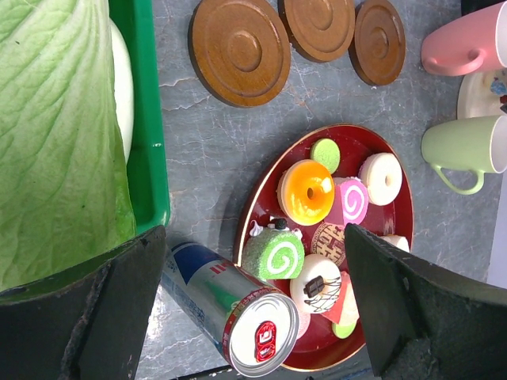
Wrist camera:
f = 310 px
Find: distance between gripper tips and the pink swirl roll located at <349, 209>. I need it in cm. around 23.6cm
Am I, at my fingertips, closer than 30cm to the green crate located at <132, 16>? yes
Is the target, the green macaron located at <325, 152>, left or right of where the fingers are? right
In this picture, how far from the camera is the green macaron located at <325, 152> in cm? around 36.4cm
What forward advance puts the fingertips level with the red plate located at <319, 350> in cm? around 2.1cm
Which way is the red plate located at <319, 350>, left or right of the gripper jaws? right
